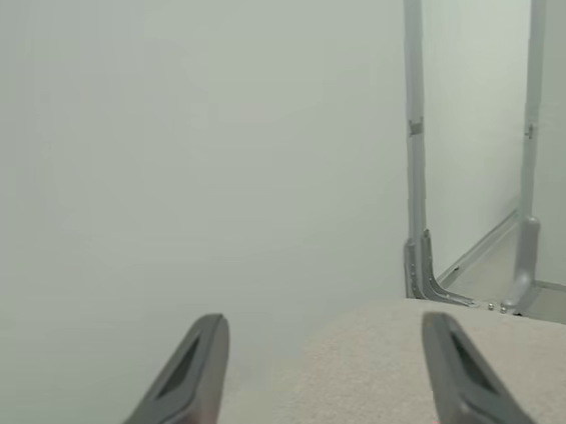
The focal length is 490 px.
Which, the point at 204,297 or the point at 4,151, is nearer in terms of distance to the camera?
the point at 4,151

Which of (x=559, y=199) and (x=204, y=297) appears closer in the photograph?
(x=204, y=297)

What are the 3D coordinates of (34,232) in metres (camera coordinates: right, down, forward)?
(-0.268, 0.024, 0.561)

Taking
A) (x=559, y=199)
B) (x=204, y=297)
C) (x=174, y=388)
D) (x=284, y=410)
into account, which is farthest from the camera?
(x=559, y=199)

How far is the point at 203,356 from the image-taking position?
9.2 centimetres

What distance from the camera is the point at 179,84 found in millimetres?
668

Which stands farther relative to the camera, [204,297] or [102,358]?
[204,297]

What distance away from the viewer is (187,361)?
93 millimetres

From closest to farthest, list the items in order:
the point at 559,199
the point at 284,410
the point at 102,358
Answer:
1. the point at 284,410
2. the point at 102,358
3. the point at 559,199

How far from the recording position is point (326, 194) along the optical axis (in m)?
0.88

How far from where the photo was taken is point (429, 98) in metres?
0.99

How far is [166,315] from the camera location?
685 mm

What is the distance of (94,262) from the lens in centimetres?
60.9

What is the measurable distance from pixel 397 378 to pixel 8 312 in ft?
1.38

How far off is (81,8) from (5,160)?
0.600ft

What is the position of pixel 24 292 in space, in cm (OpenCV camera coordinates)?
(-28.2, 9.0, 55.7)

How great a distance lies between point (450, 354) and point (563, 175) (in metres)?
0.87

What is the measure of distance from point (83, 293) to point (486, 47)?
37.38 inches

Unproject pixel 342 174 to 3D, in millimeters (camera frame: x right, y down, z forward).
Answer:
(110, -67, 904)

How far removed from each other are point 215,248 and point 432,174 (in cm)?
53.1

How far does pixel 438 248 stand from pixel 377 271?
0.17 metres

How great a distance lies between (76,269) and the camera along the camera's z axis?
0.59 meters

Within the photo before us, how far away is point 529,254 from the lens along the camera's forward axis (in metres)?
0.88
